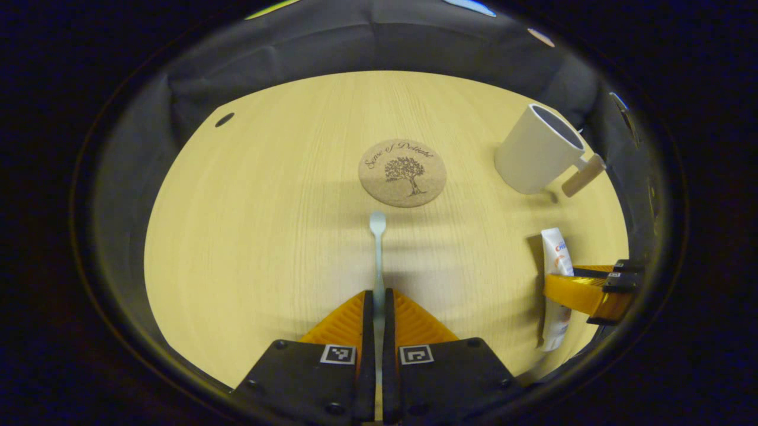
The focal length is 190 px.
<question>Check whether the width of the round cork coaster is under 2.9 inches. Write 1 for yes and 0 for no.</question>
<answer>0</answer>
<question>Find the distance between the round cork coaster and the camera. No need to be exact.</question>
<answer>8 inches.</answer>
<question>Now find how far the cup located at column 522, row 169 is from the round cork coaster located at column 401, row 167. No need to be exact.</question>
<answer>6 inches.</answer>
